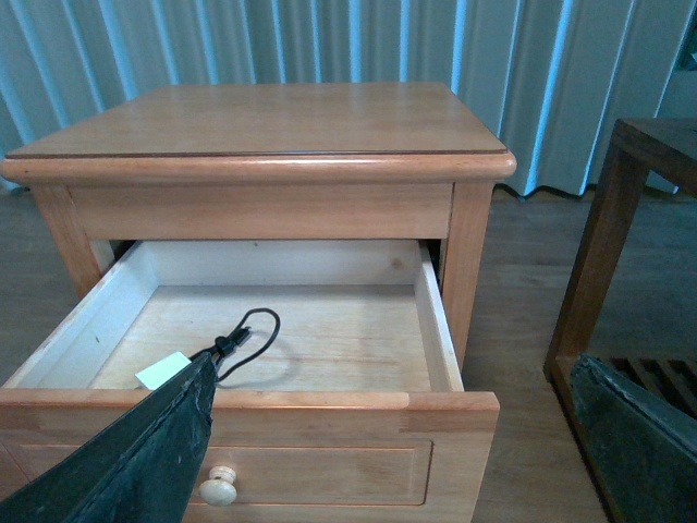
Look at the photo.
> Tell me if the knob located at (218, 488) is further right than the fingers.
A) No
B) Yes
A
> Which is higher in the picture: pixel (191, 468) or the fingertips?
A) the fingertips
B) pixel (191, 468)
A
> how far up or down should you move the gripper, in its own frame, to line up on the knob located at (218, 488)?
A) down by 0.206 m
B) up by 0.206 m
A
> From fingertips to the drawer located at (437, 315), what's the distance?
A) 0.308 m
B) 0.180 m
A
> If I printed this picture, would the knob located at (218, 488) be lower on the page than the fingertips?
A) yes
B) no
A
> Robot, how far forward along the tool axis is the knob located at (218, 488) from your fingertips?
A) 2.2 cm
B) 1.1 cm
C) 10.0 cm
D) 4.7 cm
C
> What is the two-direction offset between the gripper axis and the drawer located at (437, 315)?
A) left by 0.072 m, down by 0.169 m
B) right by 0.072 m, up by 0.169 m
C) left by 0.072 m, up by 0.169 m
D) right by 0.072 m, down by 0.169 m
D
